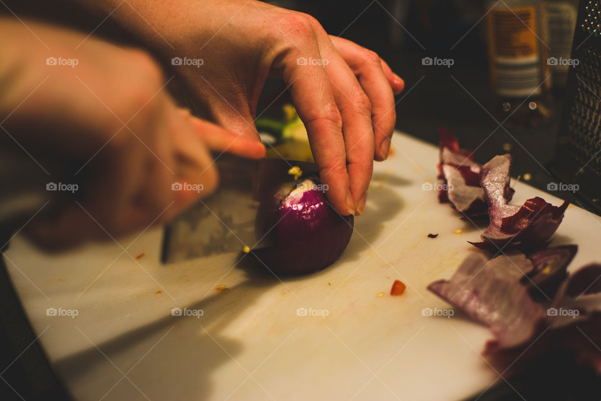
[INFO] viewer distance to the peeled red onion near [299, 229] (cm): 38
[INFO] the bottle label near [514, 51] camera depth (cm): 56
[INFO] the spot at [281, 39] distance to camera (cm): 37
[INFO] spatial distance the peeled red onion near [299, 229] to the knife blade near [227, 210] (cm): 5
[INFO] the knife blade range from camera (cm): 37
